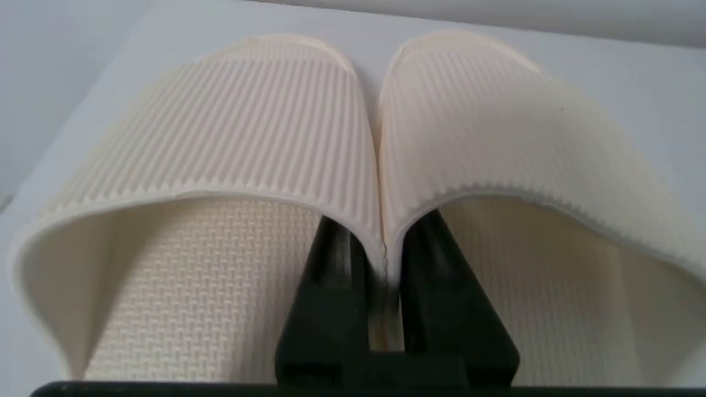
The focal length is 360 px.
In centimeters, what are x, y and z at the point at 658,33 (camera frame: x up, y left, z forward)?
(11.1, -20.9, 24.7)

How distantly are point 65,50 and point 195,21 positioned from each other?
157mm

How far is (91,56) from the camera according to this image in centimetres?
33.0

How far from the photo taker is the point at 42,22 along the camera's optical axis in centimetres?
30.4

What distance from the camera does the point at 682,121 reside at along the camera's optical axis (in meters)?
0.227

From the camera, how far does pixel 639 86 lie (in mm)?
239

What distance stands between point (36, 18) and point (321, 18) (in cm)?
24.2

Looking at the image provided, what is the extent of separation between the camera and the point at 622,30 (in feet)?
0.814

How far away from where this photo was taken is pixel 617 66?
0.804 ft

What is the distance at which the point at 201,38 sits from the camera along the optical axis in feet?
0.843

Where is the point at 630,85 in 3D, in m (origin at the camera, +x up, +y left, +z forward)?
(0.073, -0.184, 0.239)

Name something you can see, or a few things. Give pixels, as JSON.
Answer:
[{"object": "slippers", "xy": [265, 131]}]

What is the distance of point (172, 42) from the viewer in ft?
0.835
